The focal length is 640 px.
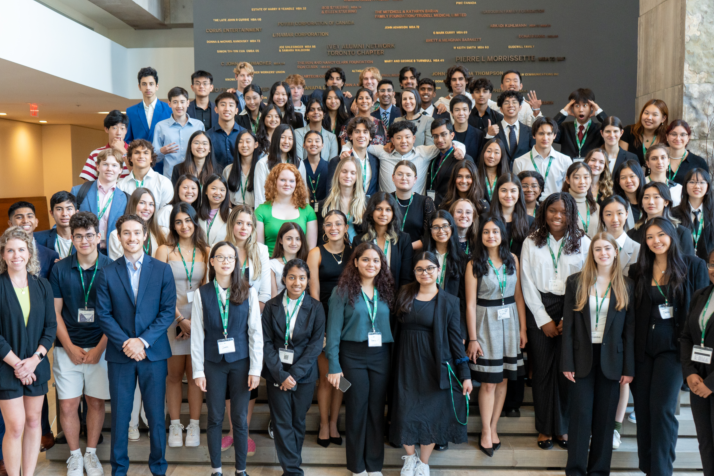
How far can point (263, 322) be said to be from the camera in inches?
160

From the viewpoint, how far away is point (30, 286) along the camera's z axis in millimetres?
3730

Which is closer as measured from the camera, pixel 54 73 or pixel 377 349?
pixel 377 349

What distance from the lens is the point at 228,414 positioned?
4.57 metres

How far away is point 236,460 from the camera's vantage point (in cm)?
403

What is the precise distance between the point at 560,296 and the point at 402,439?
4.70ft

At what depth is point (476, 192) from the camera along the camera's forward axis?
4890 millimetres

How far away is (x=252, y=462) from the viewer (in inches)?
172

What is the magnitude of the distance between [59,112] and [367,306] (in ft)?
35.1

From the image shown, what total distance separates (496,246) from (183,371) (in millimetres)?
2311

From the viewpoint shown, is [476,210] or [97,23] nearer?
[476,210]

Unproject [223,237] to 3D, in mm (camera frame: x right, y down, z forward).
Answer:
(-1004, -5, 4772)

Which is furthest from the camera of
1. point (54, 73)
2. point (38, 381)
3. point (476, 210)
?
point (54, 73)

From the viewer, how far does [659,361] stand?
4018 millimetres

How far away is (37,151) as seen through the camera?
1482 cm

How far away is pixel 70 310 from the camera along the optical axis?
4.05m

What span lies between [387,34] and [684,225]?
5.35 metres

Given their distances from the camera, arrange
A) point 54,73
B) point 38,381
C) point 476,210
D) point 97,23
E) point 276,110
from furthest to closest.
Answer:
point 97,23 → point 54,73 → point 276,110 → point 476,210 → point 38,381

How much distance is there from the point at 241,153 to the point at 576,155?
3.13 m

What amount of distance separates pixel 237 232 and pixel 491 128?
2.80 m

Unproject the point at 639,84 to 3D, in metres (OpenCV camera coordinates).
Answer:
(3.22, -1.75, 7.55)

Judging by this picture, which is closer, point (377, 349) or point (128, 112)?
point (377, 349)

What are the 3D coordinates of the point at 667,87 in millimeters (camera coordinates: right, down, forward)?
(3212, -1553, 6847)
